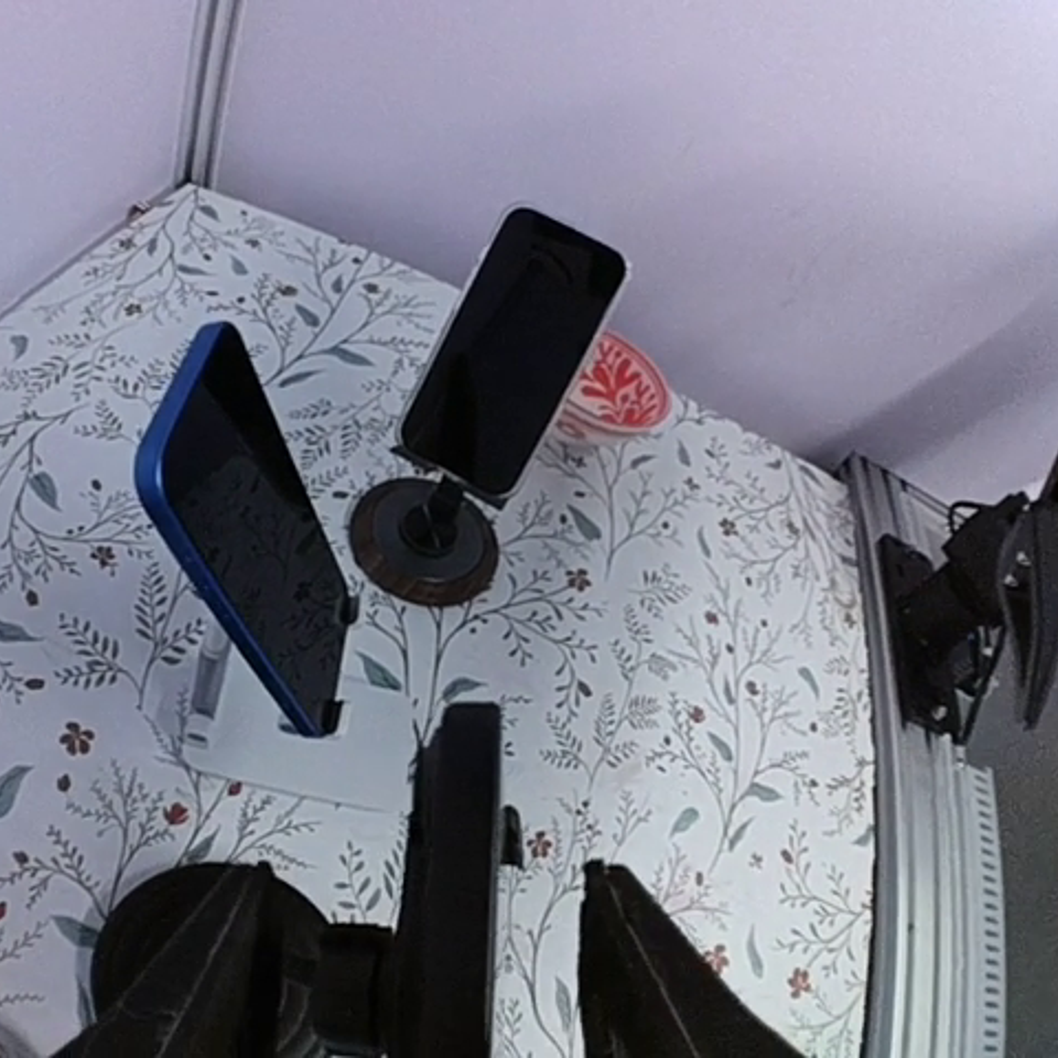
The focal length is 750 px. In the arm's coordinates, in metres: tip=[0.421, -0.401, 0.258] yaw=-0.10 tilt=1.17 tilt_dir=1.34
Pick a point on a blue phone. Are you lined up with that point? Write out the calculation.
Blue phone: at (247, 532)
Where the gripper would land if it went straight down: (430, 898)
Error right in the picture: about -0.034 m
Error up in the picture: about 0.116 m
Picture right, in the arm's axes = (cos(yaw), sin(yaw)) = (cos(-0.10), sin(-0.10)) = (0.995, -0.100)
Picture up, in the arm's axes = (-sin(yaw), cos(yaw)) = (0.100, 0.995)
Move = error right * picture right + error up * picture up = -0.034 * (0.995, -0.100) + 0.116 * (0.100, 0.995) = (-0.022, 0.119) m
Target = tip + move = (0.421, -0.401) + (-0.022, 0.119) = (0.399, -0.282) m
Length of the move = sqrt((-0.022)^2 + 0.119^2) = 0.121 m
Lined up (within 0.02 m)? 0.121 >= 0.02, so no
